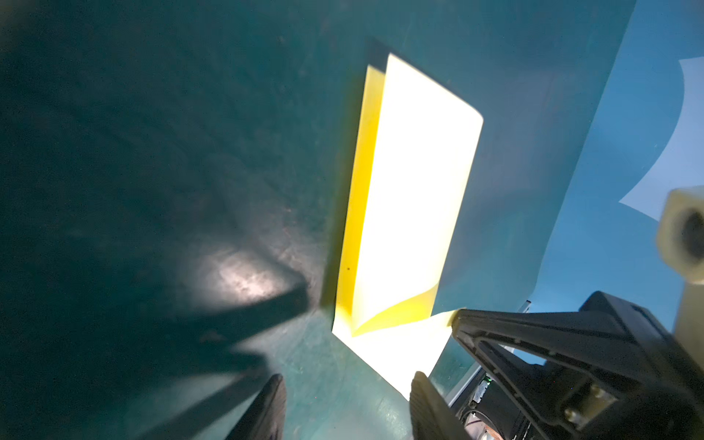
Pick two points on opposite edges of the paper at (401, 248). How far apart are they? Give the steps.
Real span ~ 16.0 cm
Edge pixels: (382, 376), (427, 77)
Span in pixels = sqrt((427 - 382)**2 + (376 - 77)**2) = 302 px
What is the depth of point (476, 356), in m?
0.15
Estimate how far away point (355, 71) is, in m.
0.08
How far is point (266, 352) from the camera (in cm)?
9.4
